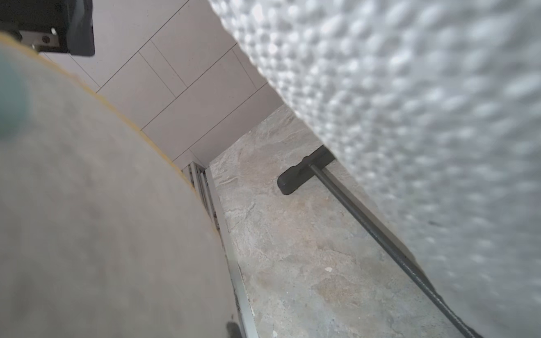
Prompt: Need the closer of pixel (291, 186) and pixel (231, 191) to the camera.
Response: Pixel (291, 186).

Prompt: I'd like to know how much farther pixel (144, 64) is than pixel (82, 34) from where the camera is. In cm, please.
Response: 43.6 centimeters.

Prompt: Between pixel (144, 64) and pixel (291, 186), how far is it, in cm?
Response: 44.6 centimeters.

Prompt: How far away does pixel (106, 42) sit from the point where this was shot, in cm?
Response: 57.8 centimeters.

